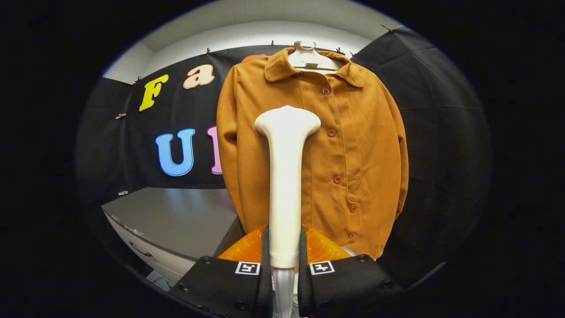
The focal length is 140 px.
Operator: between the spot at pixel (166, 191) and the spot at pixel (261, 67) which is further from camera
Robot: spot at pixel (166, 191)
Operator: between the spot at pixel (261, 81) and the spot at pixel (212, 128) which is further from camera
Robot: spot at pixel (212, 128)
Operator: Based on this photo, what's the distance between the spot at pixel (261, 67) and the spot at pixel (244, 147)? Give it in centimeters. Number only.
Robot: 22.7
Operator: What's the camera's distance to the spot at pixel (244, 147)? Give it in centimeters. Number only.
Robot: 25.6
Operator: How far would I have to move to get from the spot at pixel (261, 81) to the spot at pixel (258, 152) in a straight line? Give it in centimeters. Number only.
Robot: 18.2
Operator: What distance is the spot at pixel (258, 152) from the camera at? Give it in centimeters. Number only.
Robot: 25.8
